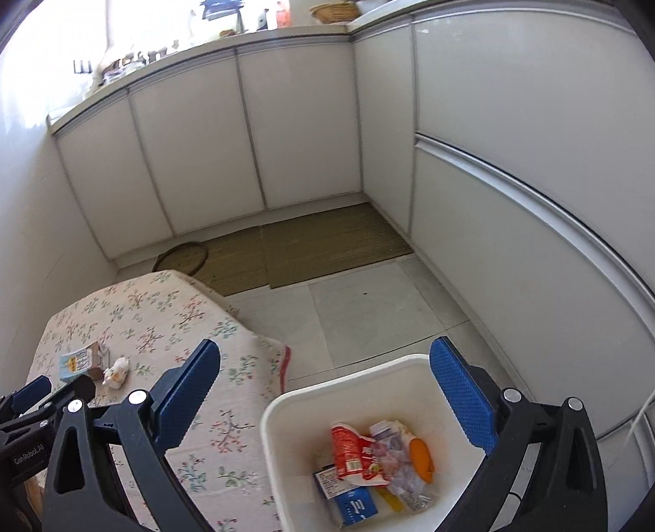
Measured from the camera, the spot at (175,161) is 30.3 inches away.
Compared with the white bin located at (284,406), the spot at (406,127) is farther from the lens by 13.1 inches.
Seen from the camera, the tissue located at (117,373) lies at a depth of 10.4 inches.
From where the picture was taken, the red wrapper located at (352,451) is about 12.2 inches away.
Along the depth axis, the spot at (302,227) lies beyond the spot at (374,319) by 14.3 inches.
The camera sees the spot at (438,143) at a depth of 19.4 inches.
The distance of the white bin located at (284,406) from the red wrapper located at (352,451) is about 5.8 inches.
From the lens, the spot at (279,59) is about 26.0 inches away.
